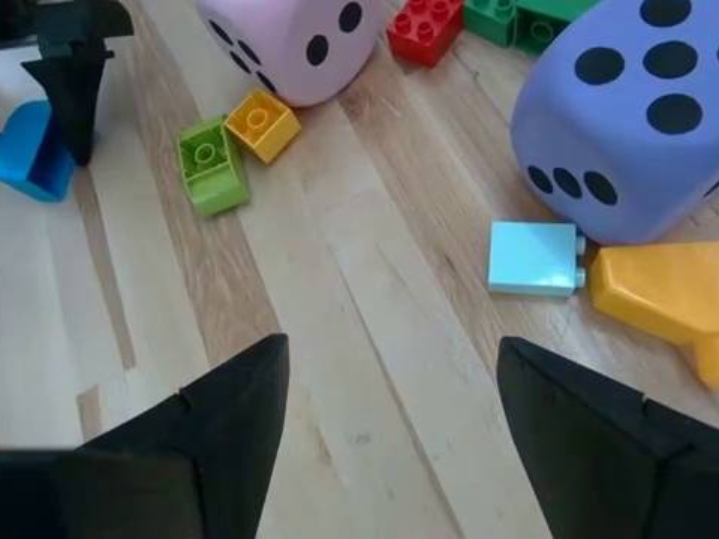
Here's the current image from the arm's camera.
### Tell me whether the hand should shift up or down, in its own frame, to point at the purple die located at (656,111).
up

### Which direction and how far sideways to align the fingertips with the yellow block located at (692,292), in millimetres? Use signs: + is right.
126

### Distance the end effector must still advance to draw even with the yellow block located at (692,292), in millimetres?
82

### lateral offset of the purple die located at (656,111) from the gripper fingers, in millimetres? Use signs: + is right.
97

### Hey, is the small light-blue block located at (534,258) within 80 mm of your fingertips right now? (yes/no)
no

